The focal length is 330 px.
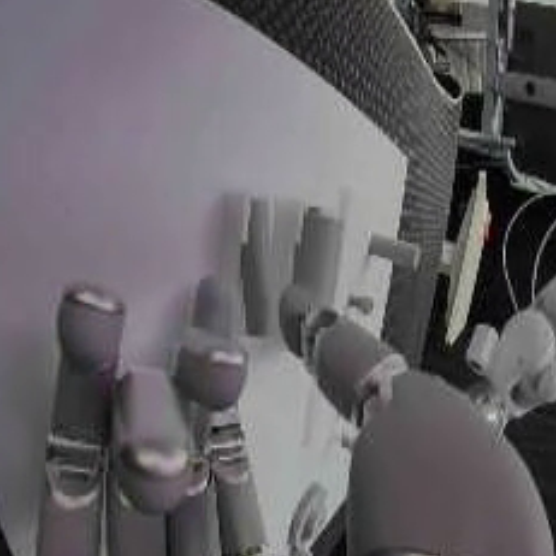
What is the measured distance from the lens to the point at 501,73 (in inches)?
35.89

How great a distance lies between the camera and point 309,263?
0.553ft

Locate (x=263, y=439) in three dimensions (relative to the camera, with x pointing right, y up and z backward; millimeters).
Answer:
(-9, -87, -205)

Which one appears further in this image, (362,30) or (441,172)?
(441,172)

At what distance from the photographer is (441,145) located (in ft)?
1.639

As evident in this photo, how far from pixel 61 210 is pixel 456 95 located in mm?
602

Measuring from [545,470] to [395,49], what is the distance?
6.428ft

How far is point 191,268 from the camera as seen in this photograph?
138 millimetres

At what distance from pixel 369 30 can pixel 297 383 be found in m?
0.237

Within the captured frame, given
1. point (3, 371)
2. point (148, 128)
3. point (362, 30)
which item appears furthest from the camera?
point (362, 30)

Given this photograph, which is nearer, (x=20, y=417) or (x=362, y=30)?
(x=20, y=417)

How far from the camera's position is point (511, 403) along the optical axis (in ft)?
1.282

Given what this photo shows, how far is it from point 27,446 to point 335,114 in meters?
0.223

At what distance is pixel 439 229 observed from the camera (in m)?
0.582

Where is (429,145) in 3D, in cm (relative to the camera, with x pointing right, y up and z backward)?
(21.4, 16.0, -43.5)

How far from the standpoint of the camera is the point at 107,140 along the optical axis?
0.328 feet

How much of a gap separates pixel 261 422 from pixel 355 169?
0.542ft

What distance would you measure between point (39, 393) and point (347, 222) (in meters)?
0.209

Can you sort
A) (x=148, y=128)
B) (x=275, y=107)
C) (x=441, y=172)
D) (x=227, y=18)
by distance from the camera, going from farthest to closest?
(x=441, y=172)
(x=275, y=107)
(x=227, y=18)
(x=148, y=128)

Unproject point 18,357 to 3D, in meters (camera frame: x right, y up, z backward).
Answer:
(-0.083, -0.016, -0.082)

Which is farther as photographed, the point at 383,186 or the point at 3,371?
the point at 383,186

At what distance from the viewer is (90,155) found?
3.79 inches

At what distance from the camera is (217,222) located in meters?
0.146
